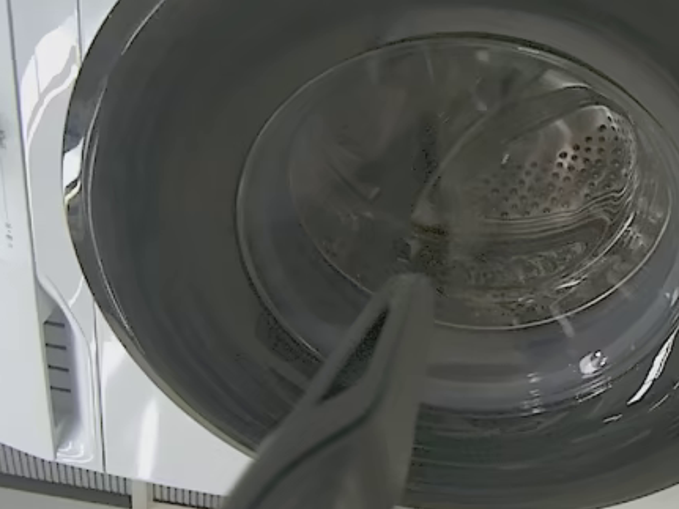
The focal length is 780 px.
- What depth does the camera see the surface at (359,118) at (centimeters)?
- 48.5 centimeters
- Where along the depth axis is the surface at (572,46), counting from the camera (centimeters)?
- 38.5 centimeters
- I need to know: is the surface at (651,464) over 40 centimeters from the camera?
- yes
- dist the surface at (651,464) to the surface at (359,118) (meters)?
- 0.320 meters
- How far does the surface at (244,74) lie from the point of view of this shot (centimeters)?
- 43.4 centimeters
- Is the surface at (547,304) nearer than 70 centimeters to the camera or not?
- yes
